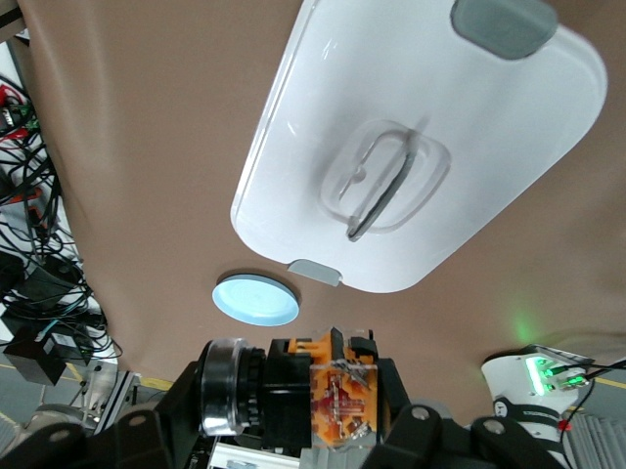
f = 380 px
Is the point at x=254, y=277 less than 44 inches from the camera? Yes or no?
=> yes
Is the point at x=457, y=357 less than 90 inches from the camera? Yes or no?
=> yes
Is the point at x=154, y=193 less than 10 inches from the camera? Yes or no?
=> no
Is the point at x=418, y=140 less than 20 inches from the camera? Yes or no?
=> yes
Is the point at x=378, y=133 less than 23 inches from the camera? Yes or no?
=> yes
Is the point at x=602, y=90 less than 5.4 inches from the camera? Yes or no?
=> no
